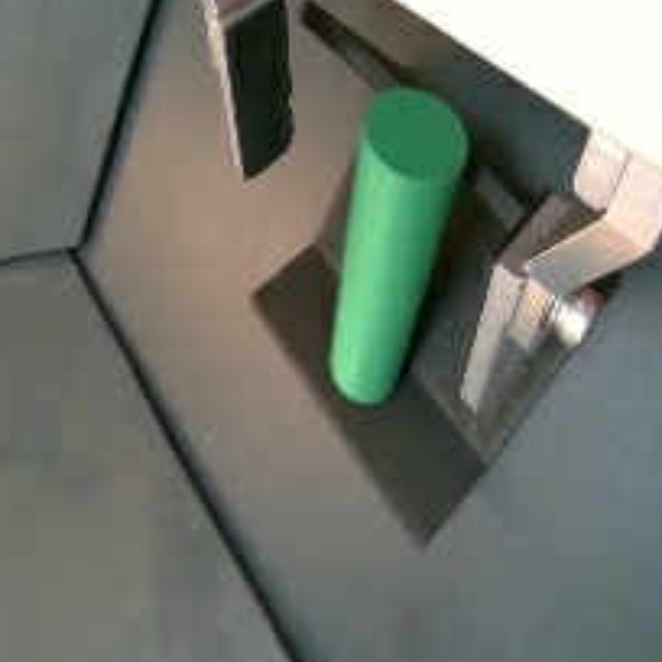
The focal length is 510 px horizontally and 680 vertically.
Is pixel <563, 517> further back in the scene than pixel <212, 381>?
No.
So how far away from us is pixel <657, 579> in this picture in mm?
190 millimeters.
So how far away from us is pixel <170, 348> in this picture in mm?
342 millimeters.
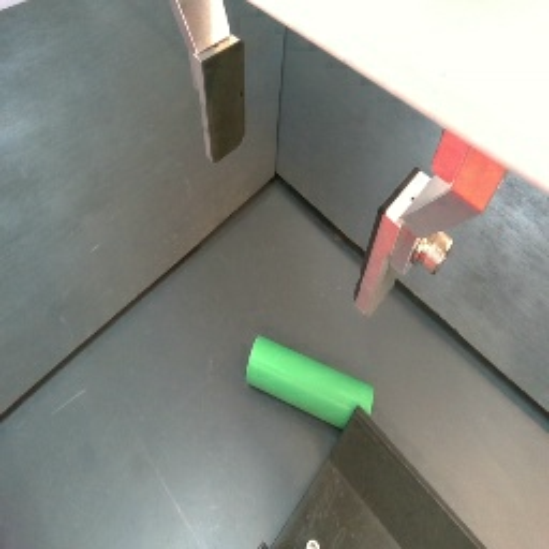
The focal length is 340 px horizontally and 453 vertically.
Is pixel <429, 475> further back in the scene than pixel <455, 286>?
No.
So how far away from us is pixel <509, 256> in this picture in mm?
288 millimeters.
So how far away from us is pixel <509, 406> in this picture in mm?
287 millimeters.
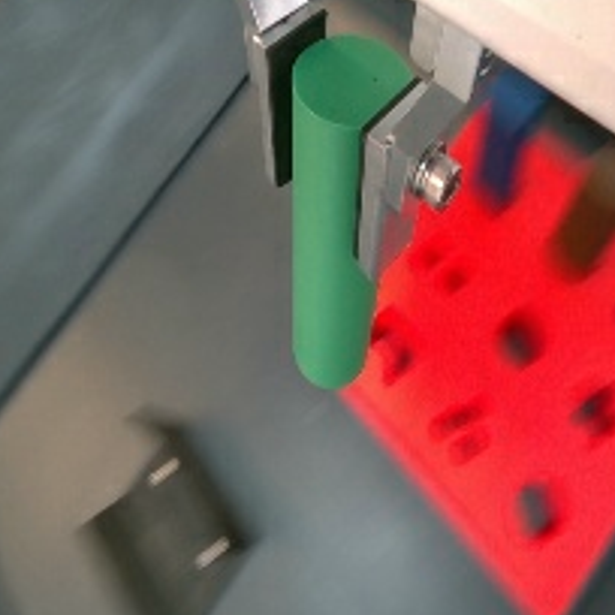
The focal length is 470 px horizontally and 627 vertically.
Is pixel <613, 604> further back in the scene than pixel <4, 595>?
No.
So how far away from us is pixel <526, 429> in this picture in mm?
350 millimeters.
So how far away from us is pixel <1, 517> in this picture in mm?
497 millimeters.
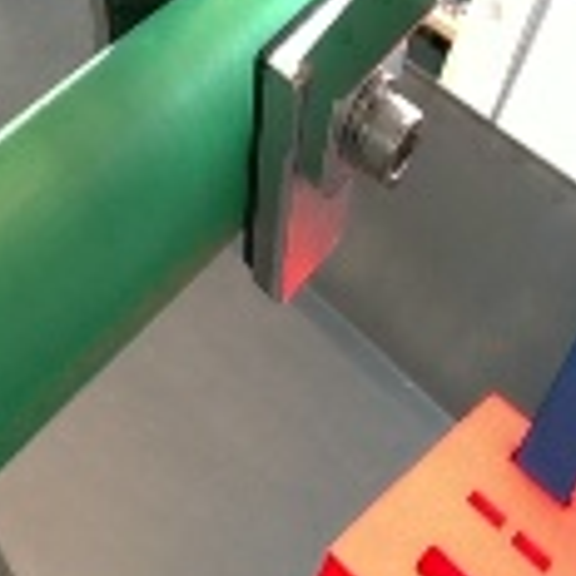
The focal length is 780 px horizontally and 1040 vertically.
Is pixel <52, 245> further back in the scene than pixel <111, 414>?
No.
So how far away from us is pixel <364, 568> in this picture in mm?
313 millimeters.
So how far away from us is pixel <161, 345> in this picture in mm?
463 millimeters.
